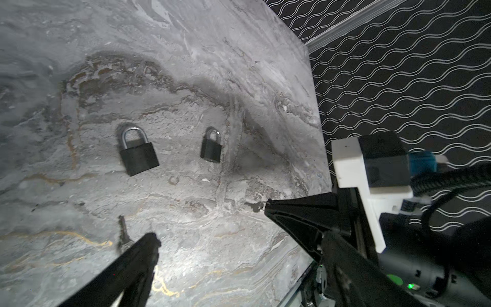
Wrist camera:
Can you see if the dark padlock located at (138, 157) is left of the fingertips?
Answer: yes
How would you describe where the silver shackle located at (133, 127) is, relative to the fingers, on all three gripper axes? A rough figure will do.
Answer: 0.12 meters left, 0.02 meters up and 0.12 meters forward from the fingertips.
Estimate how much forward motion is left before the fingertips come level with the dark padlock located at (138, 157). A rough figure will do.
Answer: Looks like 0.10 meters.
